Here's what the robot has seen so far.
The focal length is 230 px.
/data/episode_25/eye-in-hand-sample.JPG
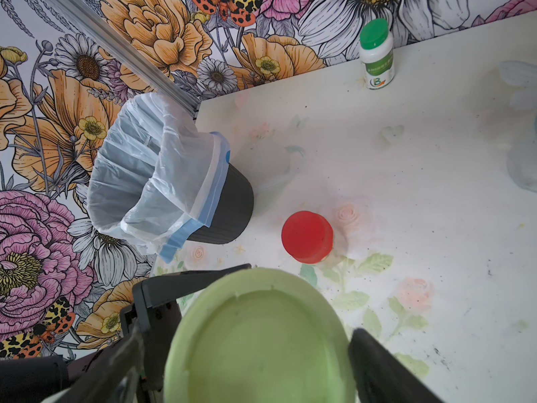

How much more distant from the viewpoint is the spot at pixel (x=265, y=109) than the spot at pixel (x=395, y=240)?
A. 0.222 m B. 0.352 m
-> A
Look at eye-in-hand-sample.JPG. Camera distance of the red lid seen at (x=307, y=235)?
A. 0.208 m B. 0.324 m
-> B
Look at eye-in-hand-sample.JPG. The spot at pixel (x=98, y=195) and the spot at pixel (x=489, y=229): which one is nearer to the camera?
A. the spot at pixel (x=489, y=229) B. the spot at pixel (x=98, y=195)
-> A
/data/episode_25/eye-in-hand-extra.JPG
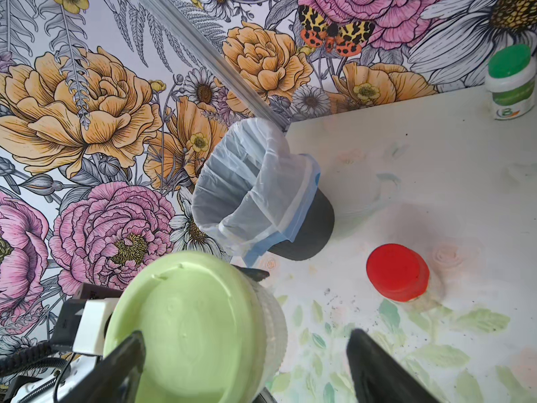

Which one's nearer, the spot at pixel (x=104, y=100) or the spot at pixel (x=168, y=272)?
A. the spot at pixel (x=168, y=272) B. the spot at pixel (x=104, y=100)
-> A
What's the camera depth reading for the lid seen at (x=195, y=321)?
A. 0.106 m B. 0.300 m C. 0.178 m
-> A
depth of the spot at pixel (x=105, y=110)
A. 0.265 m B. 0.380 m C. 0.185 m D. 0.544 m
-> D
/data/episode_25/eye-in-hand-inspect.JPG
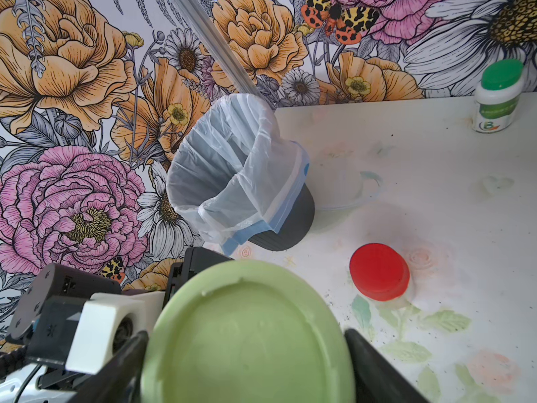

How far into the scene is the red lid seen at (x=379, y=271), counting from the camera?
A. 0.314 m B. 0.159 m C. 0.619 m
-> A
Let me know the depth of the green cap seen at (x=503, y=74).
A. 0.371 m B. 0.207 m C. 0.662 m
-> A
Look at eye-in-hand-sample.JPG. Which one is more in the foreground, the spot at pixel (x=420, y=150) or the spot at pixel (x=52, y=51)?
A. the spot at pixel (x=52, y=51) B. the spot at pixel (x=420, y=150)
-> B
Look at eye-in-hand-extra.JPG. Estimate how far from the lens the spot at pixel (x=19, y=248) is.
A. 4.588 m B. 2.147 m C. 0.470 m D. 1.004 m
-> C
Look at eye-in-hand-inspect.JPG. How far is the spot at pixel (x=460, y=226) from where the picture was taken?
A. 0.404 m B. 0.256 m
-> A
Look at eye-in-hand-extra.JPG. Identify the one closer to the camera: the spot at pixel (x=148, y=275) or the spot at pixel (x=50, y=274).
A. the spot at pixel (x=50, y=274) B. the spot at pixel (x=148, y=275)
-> B
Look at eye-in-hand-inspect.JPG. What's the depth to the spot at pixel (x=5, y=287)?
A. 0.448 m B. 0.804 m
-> A
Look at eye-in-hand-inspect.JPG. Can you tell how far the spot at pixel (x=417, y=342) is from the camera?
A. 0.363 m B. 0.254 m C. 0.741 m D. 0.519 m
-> A
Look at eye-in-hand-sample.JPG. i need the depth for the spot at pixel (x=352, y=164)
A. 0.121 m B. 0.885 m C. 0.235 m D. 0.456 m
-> D
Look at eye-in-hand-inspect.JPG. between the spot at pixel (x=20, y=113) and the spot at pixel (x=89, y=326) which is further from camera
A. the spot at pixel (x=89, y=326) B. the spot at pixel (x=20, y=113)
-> B
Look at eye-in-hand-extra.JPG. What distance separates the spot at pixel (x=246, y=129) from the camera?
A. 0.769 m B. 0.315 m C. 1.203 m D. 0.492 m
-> D
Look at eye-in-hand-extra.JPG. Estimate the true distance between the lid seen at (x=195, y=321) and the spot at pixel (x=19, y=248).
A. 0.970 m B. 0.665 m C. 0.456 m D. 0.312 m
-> B
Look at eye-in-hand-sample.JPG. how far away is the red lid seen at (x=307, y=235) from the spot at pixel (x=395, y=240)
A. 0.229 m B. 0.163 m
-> B
